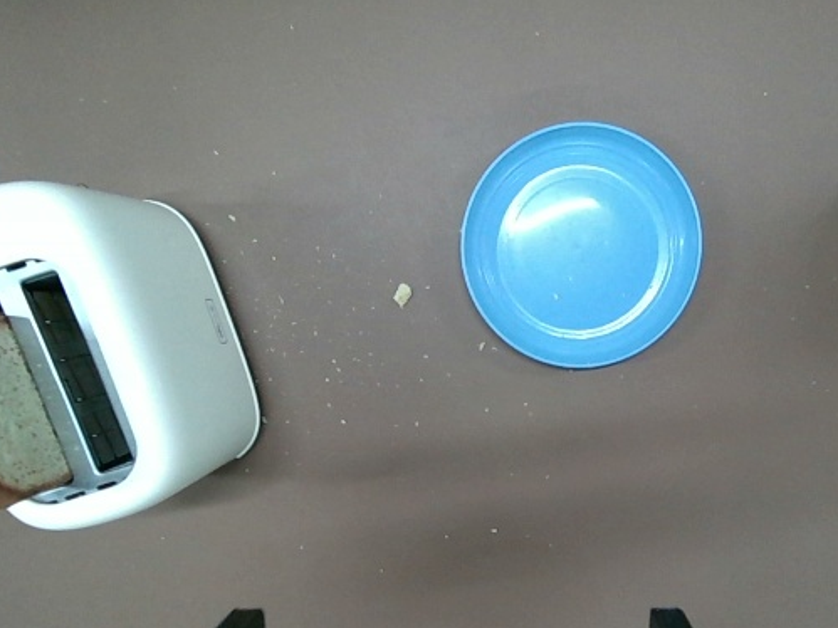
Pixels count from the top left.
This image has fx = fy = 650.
(1) If an object sitting exactly at the photo's centre swapped places with the toaster, which way would that object move, right or left?
Solution: left
(2) If a marble started at the toaster and rolled straight toward the left edge of the photo, would it cross the photo's centre line?
Solution: no
(3) If you swept your gaze across the photo from one side edge to the other, which edge, left or right, should you start from to reach the blue plate at (x=583, y=222) as late as possible?
Solution: left
